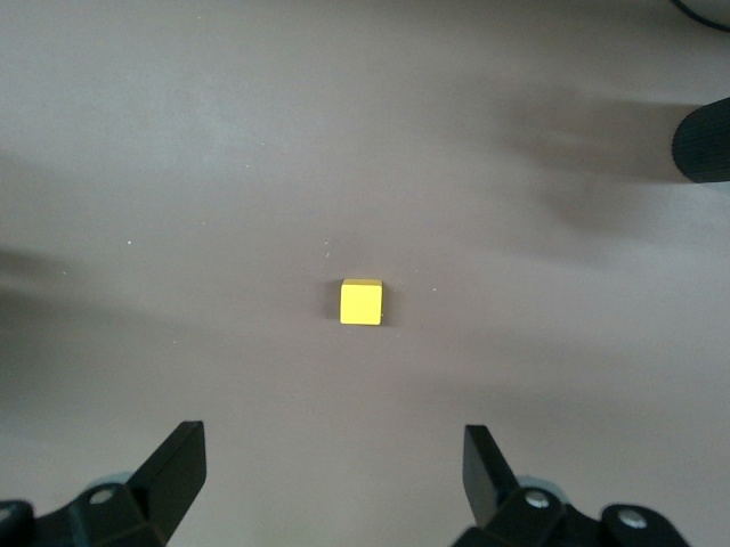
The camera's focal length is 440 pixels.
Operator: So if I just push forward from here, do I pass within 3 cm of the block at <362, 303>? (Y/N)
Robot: Y.
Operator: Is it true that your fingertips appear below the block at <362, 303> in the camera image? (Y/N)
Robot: Y.
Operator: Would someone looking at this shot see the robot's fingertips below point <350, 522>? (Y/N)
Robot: N.
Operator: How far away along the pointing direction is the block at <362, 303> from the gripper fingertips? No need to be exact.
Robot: 37 cm.
